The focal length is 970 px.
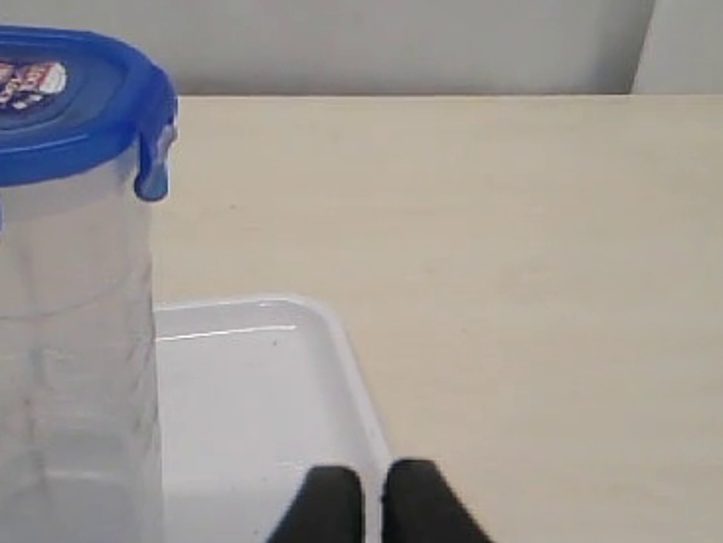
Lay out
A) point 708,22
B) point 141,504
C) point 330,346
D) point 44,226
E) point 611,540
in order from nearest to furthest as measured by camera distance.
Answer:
point 44,226 < point 141,504 < point 611,540 < point 330,346 < point 708,22

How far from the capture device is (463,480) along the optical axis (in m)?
0.385

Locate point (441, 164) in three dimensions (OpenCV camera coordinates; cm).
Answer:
(5.1, -6.8, 62.7)

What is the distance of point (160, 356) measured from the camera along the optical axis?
443 mm

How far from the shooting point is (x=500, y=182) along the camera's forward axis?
60.9cm

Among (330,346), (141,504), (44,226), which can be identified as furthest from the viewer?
(330,346)

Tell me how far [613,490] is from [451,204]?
0.238 meters

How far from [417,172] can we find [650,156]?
0.159 meters

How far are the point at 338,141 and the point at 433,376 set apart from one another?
0.827 feet

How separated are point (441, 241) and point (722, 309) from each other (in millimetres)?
149

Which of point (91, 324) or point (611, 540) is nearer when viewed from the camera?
point (91, 324)

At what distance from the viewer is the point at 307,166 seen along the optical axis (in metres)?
0.616

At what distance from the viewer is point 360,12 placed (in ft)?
2.287

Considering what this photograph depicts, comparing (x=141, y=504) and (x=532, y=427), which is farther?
(x=532, y=427)

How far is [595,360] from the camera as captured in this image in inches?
17.96

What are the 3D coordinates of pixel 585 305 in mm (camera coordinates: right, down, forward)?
(113, 17, 496)

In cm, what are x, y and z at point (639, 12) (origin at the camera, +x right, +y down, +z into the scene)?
(19.9, -18.6, 71.8)

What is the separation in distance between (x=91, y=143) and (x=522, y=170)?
436 millimetres

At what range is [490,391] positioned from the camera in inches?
17.05

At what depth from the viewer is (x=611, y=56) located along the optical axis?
73.4 centimetres

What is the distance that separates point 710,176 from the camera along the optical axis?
0.627 m

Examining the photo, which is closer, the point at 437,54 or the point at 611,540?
the point at 611,540

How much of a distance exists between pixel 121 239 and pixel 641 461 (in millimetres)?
249
